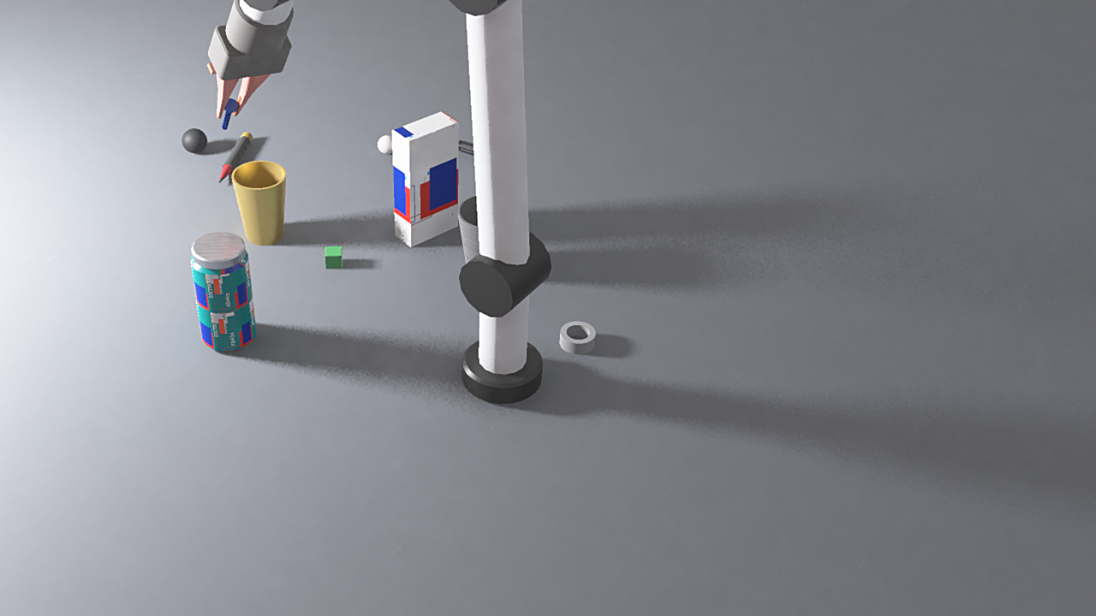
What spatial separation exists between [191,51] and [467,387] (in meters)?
1.040

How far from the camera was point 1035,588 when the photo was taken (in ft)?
5.118

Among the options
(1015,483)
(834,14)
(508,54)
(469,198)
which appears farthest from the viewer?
(834,14)

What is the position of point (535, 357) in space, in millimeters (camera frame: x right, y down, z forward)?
(-16, 64, 1786)

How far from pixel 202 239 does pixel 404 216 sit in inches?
13.39

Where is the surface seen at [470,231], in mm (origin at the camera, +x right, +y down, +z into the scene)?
(-108, -107, 1915)

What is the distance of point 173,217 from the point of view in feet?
6.746

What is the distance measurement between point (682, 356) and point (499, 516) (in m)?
0.387

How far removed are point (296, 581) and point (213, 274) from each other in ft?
1.415

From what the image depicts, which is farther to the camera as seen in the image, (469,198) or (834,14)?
(834,14)

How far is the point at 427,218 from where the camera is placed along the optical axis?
79.42 inches

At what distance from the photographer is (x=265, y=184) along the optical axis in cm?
201.4

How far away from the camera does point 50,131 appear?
223.2 centimetres

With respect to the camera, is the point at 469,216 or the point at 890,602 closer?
the point at 890,602

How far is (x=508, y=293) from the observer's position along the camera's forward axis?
164.7 centimetres

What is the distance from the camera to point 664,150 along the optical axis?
89.56 inches

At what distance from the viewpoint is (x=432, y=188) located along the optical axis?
1.993 meters
